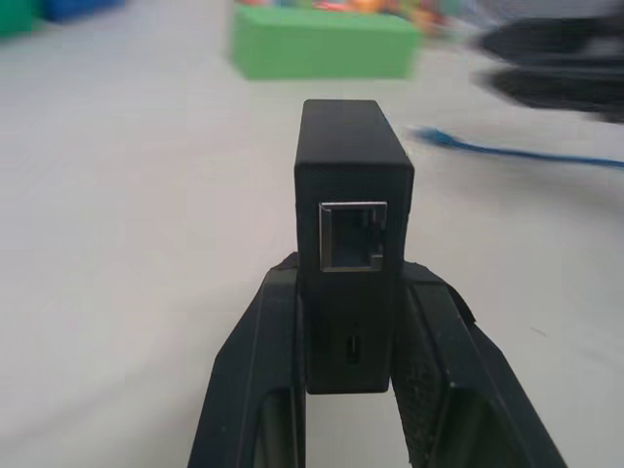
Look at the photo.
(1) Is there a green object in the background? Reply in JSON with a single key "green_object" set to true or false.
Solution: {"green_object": true}
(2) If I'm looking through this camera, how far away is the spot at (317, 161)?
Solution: 6.8 cm
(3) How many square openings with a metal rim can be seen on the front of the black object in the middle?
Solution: Just one.
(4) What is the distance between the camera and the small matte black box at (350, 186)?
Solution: 6.9 cm
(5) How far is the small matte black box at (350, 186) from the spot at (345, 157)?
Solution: 0.5 cm
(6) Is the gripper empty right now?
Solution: No, it's holding a black, box-shaped object.
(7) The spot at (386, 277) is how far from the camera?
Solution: 7.5 cm
